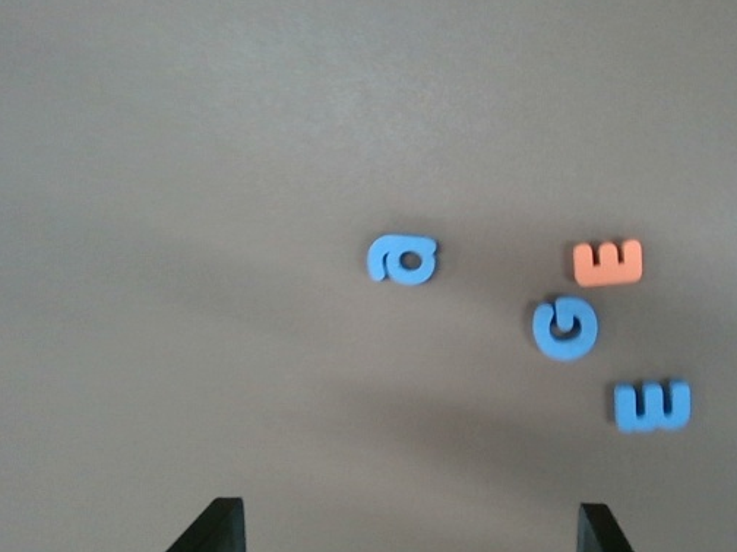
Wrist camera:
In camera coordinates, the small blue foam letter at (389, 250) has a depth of 11 in.
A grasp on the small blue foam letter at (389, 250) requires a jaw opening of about 1 in.
